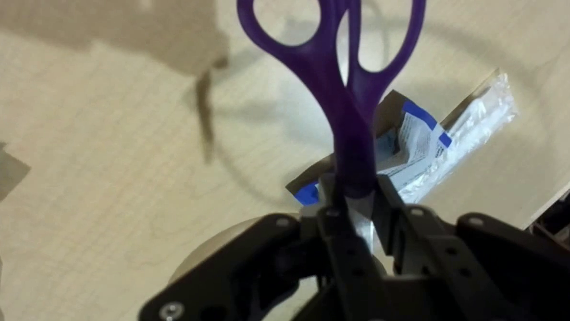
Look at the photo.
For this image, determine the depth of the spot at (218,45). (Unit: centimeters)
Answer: about 23.2 centimeters
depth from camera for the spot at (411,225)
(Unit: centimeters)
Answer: about 12.0 centimeters
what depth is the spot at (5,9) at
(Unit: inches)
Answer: about 7.6 inches
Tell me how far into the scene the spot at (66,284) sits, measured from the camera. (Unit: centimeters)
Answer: about 28.0 centimeters
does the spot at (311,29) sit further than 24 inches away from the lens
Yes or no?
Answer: no
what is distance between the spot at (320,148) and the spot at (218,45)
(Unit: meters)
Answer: about 0.114 meters
